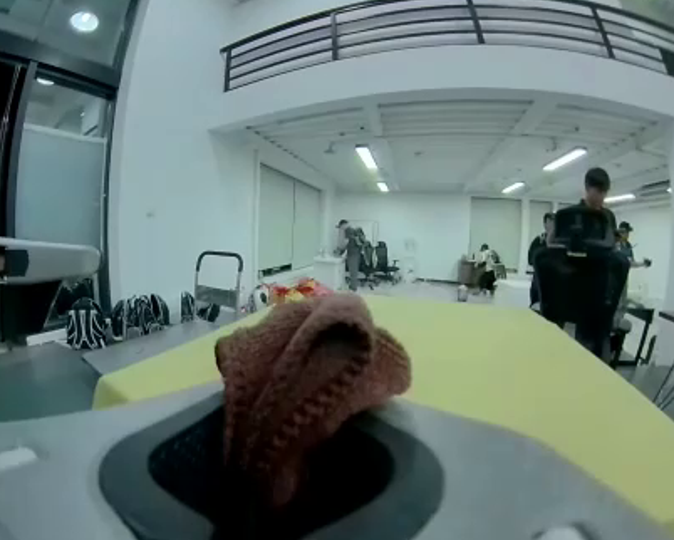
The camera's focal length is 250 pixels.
Operator: What is the distance between the camera and the spot at (134, 76)?
Options: 159 centimeters | 82 centimeters | 307 centimeters | 43 centimeters
Robot: 159 centimeters
Operator: What's the depth of the spot at (161, 171) in this frame?
Options: 151 centimeters | 105 centimeters | 218 centimeters
Robot: 218 centimeters
Operator: Let me know the depth of the spot at (213, 71).
Options: 253 centimeters | 501 centimeters
Robot: 253 centimeters
Operator: How far from the spot at (155, 176) is the spot at (161, 171)?
Options: 18 centimeters | 11 centimeters
Robot: 11 centimeters
Operator: Please compare the spot at (155, 176) and the spot at (202, 98) and say which is nearer to the camera.
Options: the spot at (155, 176) | the spot at (202, 98)
Robot: the spot at (155, 176)
